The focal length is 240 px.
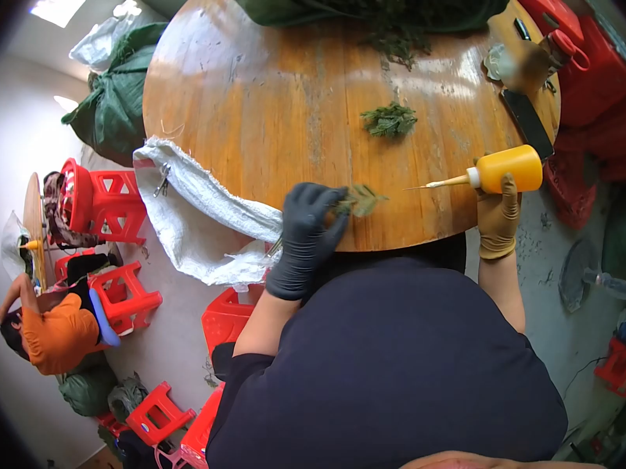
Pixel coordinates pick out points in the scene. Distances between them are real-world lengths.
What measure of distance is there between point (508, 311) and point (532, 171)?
0.23 metres

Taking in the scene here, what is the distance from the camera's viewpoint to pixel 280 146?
1.307 ft

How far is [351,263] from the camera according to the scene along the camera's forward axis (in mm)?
439

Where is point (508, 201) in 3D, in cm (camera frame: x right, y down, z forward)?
(26.0, -4.4, 24.2)

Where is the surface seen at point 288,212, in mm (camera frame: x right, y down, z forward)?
(-33, -30, 327)

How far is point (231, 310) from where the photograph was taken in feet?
2.45

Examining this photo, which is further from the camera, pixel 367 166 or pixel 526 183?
pixel 367 166

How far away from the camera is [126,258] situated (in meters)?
1.50

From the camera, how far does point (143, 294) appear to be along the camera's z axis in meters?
1.28

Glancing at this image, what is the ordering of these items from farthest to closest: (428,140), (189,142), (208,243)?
(208,243), (189,142), (428,140)

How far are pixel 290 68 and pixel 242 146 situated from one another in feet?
0.59

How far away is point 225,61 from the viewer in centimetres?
41.3

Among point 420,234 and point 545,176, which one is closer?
point 420,234

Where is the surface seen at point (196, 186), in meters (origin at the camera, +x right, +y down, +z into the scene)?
(-0.234, -0.096, 0.434)

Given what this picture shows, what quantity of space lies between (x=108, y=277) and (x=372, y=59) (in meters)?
1.96

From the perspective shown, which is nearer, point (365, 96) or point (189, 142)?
point (365, 96)

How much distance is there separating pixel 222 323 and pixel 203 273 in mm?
328

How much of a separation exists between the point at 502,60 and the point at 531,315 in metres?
1.59

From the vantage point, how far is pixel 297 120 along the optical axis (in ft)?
1.28

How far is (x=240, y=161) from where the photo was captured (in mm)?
415

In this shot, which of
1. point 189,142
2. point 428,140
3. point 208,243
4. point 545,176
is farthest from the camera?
point 545,176

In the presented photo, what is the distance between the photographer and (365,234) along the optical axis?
380mm

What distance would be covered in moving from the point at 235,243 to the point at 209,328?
319mm
